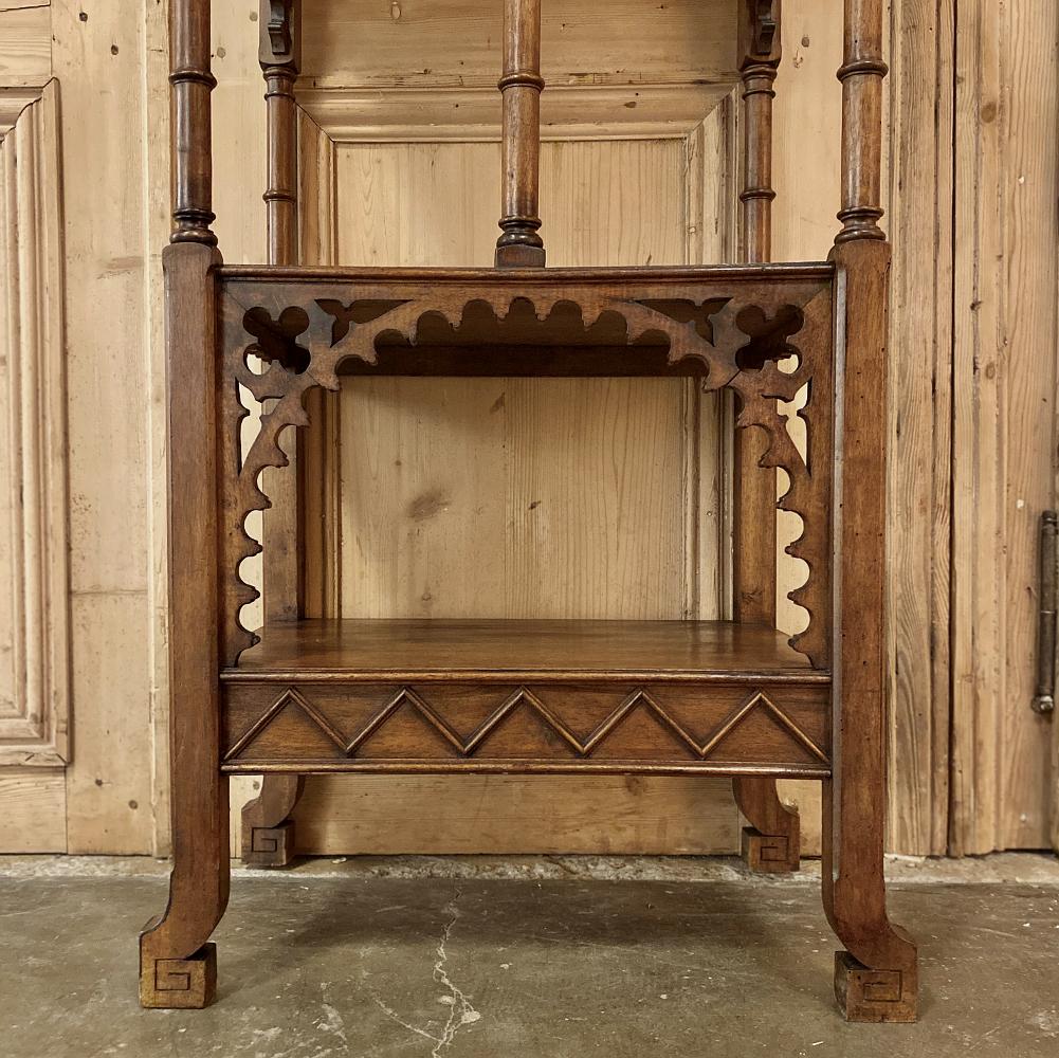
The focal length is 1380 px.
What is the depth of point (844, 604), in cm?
100.9
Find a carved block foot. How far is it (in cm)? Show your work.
Pixel: (875, 991)
Edge pixels: (835, 979), (917, 1006)
Apparent size = √((917 − 835)² + (1006 − 979)²) = 86 px
Real size ≈ 6.4 cm
Distance from the camera = focal length × real size / apparent size = 1380 × 6.4 / 86 = 102.7 cm
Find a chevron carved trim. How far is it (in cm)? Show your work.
Pixel: (508, 712)
Edge pixels: (245, 729), (818, 737)
Apparent size = √((818 − 245)² + (737 − 729)²) = 573 px
Real size ≈ 42.4 cm
Distance from the camera = focal length × real size / apparent size = 1380 × 42.4 / 573 = 102.1 cm
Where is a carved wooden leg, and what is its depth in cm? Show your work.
Pixel: (192, 639)
Edge pixels: (177, 8), (184, 1002)
Apparent size = √((184 − 177)² + (1002 − 8)²) = 994 px
Real size ≈ 73.1 cm
Distance from the camera = focal length × real size / apparent size = 1380 × 73.1 / 994 = 101.5 cm
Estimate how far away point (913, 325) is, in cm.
129.8
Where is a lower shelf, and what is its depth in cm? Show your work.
Pixel: (526, 697)
Edge pixels: (221, 697), (827, 701)
Apparent size = √((827 − 221)² + (701 − 697)²) = 606 px
Real size ≈ 45.0 cm
Distance from the camera = focal length × real size / apparent size = 1380 × 45.0 / 606 = 102.5 cm
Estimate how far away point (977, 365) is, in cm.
130.4
